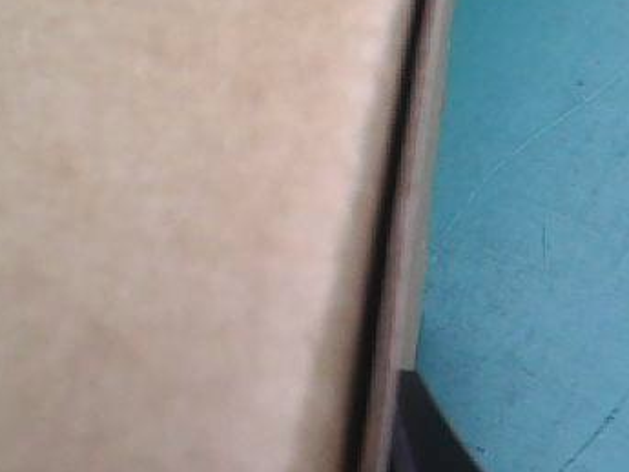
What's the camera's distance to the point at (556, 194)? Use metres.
0.278 m
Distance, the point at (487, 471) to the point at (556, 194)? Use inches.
3.4 in
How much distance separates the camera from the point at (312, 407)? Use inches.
3.9 in
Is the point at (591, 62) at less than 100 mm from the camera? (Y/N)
N
